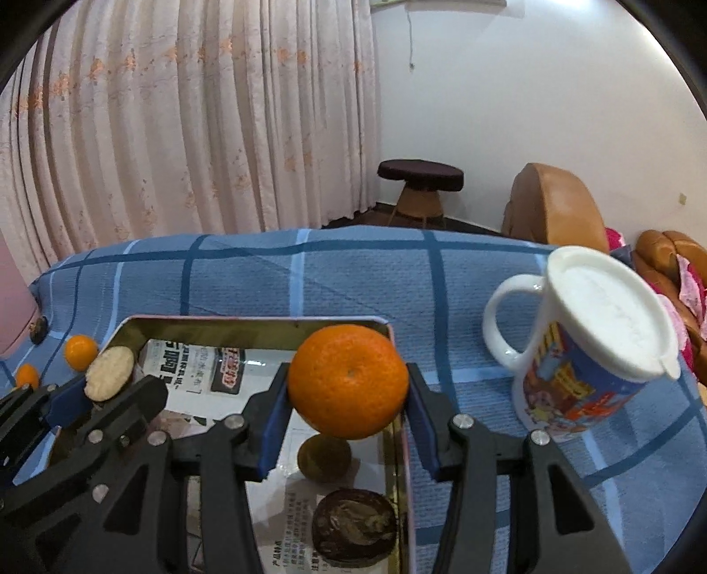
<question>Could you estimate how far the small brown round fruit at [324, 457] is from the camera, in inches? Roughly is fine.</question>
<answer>Depth: 5 inches.</answer>
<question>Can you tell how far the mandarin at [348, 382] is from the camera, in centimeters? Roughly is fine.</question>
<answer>9 centimeters, roughly.</answer>
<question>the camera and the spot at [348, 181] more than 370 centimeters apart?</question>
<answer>no</answer>
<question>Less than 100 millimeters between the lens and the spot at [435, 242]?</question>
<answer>no</answer>
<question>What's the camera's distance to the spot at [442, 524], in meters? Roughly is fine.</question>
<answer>It's 0.10 meters away.</answer>
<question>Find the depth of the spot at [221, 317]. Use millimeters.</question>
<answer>164 millimeters, roughly.</answer>
